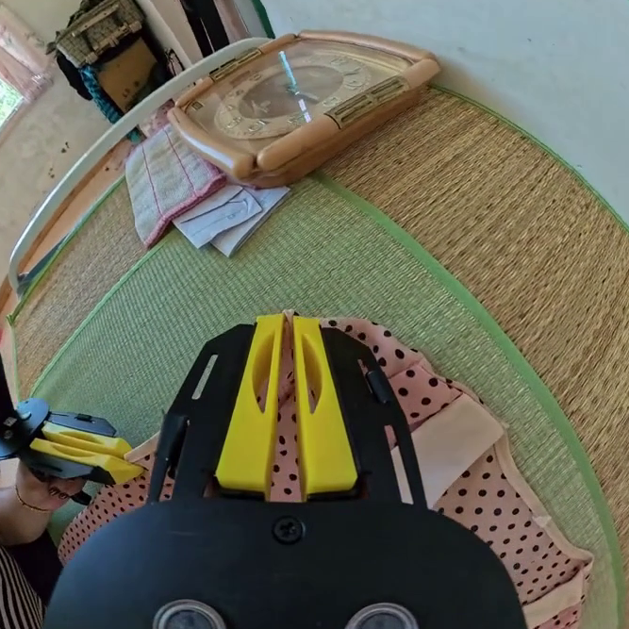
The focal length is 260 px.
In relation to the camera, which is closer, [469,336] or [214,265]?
[469,336]

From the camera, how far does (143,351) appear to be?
263 mm

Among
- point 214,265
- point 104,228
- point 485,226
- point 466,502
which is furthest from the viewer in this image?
point 104,228

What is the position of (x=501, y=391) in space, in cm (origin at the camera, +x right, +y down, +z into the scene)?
(15.0, 5.9, 17.5)

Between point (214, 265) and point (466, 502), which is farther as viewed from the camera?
point (214, 265)

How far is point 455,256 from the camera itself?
0.217 m

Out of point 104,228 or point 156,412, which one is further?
point 104,228

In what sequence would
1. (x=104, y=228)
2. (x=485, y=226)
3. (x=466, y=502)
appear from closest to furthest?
(x=466, y=502) → (x=485, y=226) → (x=104, y=228)

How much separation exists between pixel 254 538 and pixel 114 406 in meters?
0.323

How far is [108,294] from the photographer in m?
0.304

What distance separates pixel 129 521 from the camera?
36 millimetres

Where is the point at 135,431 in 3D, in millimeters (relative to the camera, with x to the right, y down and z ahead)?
(-201, 132, 235)

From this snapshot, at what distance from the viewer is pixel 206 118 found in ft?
1.065

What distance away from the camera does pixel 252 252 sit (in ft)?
0.872

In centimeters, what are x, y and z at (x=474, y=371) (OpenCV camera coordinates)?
(12.8, 4.3, 18.6)

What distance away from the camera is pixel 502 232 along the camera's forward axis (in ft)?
0.693

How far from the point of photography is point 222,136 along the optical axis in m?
0.305

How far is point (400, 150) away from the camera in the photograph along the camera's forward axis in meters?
0.263

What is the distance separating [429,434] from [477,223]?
0.194 meters

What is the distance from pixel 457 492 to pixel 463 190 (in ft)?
0.898

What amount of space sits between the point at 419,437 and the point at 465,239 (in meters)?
0.176

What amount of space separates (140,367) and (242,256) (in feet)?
0.579
